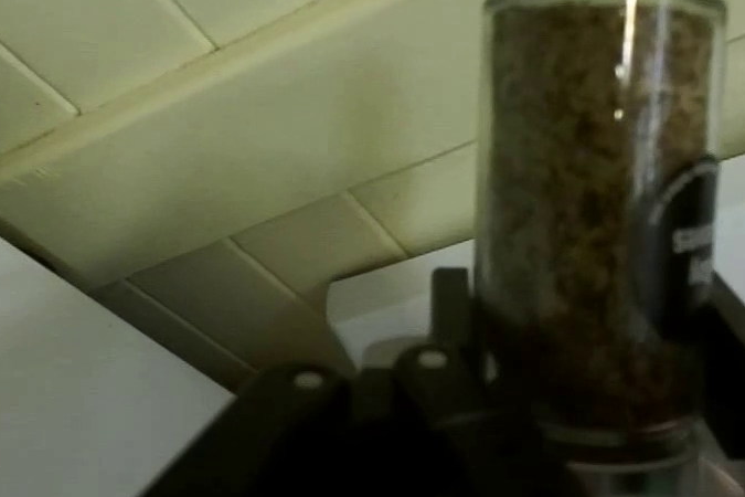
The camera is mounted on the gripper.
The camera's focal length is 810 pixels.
1. Compared with the right side of the image, does the left side show more or less of the Dill Weed jar?
less
2. If this photo were flipped left to right, which half would the Dill Weed jar appear in, left or right?
left
